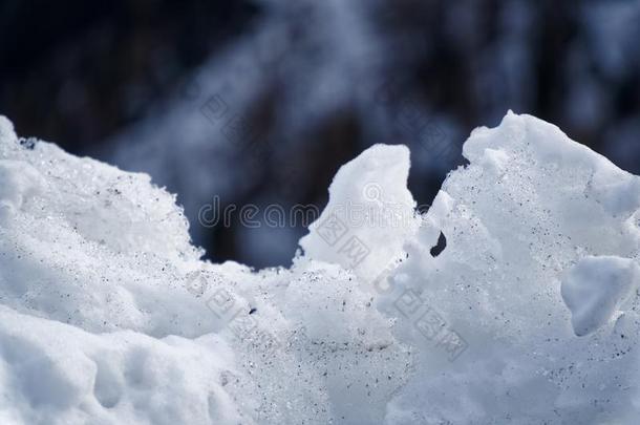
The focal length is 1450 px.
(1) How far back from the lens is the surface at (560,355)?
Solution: about 0.912 metres
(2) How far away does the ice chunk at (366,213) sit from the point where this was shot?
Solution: about 1.087 metres
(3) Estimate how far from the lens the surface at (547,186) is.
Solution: about 0.967 metres
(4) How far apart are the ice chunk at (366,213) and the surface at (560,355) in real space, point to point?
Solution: about 0.229 metres
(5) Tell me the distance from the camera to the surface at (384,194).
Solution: about 1.094 metres
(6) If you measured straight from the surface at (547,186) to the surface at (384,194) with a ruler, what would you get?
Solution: about 0.164 metres
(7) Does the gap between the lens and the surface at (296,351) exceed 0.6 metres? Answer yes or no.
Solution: yes
